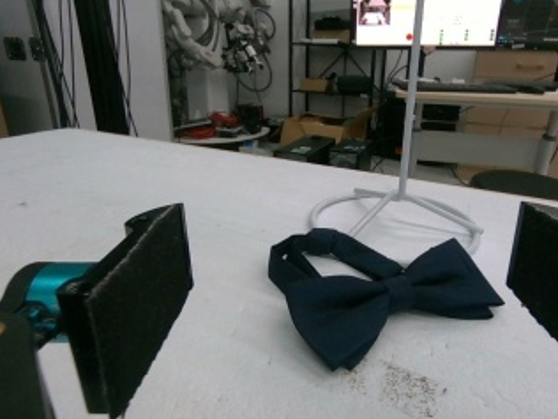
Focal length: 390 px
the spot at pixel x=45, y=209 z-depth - 356 millimeters
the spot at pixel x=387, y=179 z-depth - 431 millimeters
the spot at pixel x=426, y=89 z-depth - 1372 millimeters
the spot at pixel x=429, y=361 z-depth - 176 millimeters
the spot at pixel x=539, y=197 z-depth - 1003 millimeters
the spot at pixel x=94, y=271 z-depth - 68 millimeters
